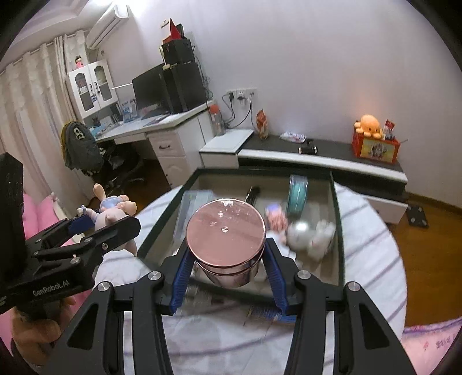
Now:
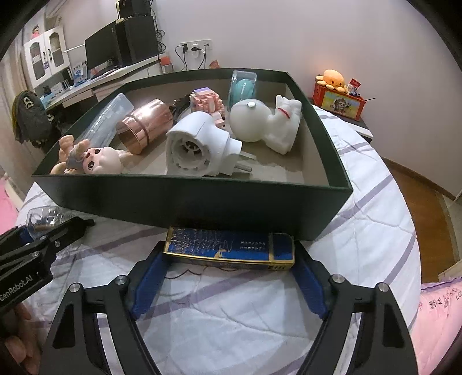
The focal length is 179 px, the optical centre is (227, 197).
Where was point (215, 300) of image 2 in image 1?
[273, 341]
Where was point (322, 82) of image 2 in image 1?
[359, 129]
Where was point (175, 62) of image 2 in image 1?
[223, 110]
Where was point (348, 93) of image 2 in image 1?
[384, 137]
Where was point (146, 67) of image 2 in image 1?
[197, 116]
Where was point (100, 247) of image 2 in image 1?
[202, 311]
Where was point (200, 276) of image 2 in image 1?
[266, 329]
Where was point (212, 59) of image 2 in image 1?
[258, 108]
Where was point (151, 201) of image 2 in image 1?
[247, 298]
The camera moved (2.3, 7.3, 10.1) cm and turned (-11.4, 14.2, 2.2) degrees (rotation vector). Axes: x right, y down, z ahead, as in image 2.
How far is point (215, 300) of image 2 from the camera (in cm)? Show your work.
Match in image 1: (273, 341)
Lens distortion: too large to triangulate
Estimated depth ≈ 9.4 cm
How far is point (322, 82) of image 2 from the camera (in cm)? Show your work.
Match in image 1: (359, 129)
Lens distortion: too large to triangulate
Estimated depth ≈ 78.4 cm
